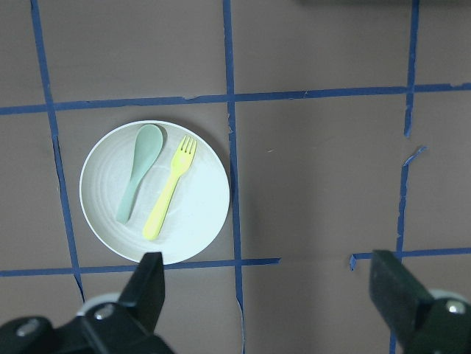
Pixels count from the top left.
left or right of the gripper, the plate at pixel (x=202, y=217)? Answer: For the plate at pixel (x=202, y=217), it's left.
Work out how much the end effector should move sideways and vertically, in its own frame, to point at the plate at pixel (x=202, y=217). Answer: Shift 7.5 cm left and 8.8 cm down.
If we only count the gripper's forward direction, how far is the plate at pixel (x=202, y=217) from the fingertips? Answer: Close to 31.6 cm.
